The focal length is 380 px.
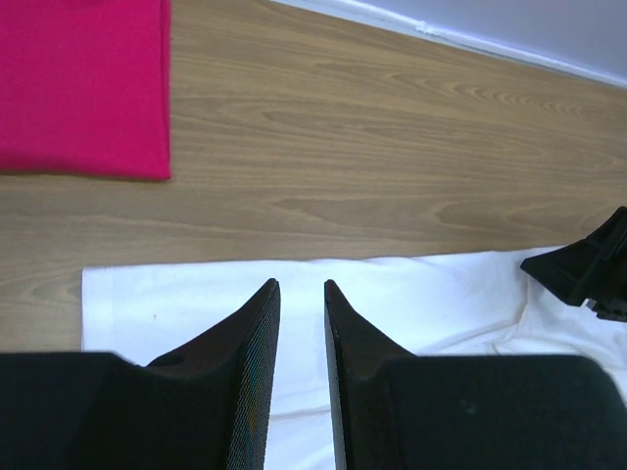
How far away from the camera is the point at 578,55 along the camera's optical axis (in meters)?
0.583

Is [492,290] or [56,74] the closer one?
[56,74]

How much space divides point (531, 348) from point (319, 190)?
11.96 inches

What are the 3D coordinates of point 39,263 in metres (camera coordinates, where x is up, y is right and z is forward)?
(-0.018, -0.212, 0.290)

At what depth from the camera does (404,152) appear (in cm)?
43.8

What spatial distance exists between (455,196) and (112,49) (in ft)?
1.242

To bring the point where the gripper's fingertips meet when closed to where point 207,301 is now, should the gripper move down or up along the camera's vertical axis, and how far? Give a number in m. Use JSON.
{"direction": "down", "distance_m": 0.033}

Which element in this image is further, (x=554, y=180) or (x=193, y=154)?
(x=554, y=180)

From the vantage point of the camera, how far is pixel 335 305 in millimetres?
113

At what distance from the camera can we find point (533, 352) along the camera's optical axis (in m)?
0.435

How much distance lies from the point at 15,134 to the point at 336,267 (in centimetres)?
27.9

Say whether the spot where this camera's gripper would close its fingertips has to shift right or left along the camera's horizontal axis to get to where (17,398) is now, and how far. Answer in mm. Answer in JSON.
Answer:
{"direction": "left", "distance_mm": 18}

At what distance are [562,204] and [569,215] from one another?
19mm

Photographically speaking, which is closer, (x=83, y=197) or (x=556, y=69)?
(x=83, y=197)

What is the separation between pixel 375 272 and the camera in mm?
387

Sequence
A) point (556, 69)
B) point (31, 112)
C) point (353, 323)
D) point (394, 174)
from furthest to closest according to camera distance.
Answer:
point (556, 69) → point (394, 174) → point (31, 112) → point (353, 323)

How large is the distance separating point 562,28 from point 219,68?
1.570ft

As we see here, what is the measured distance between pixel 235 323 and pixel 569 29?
2.141 feet

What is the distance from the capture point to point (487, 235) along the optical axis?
1.497 feet

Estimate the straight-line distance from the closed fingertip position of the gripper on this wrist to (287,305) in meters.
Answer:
0.203

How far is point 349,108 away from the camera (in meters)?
0.424

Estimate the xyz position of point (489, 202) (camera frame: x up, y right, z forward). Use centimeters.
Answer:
(4.6, 21.3, 46.9)

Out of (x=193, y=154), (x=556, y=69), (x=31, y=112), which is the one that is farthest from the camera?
(x=556, y=69)

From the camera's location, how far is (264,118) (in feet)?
1.260

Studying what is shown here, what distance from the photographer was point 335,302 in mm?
116

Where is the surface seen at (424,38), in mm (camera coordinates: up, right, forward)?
(259, 140, 490)

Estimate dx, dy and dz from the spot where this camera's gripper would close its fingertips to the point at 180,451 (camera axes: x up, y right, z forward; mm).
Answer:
(-11, -13, -96)
